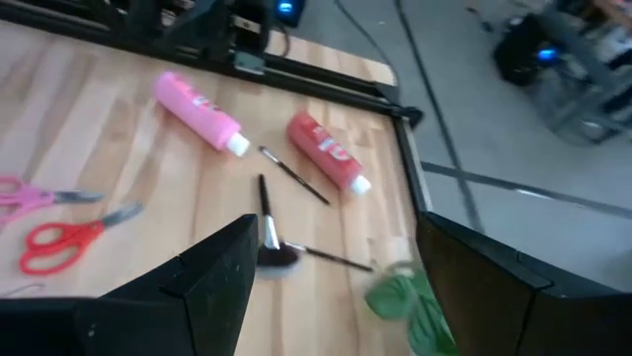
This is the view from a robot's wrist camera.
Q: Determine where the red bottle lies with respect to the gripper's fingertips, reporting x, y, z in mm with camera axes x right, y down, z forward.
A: (-17, -79, 403)
